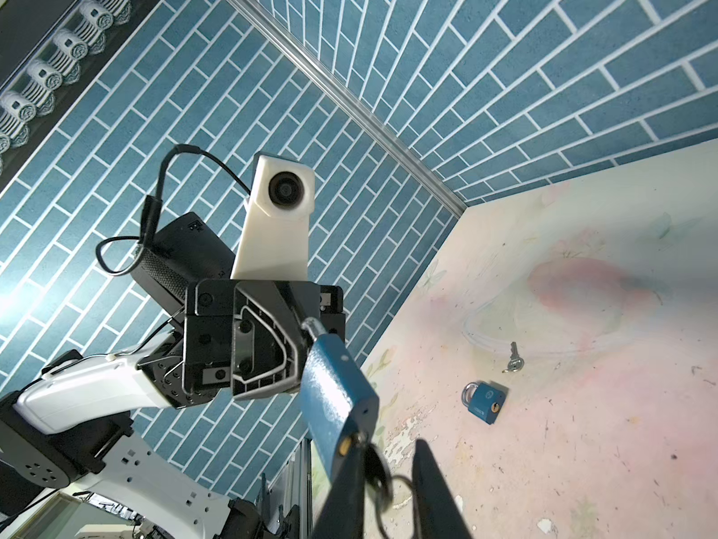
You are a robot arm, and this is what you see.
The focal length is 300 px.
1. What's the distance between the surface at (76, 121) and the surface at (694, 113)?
They're about 1042 millimetres apart.
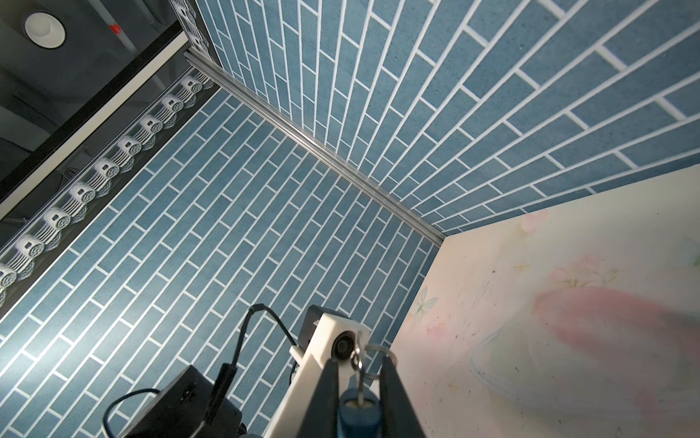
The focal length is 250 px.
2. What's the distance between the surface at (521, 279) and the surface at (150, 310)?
They're about 832 millimetres apart.
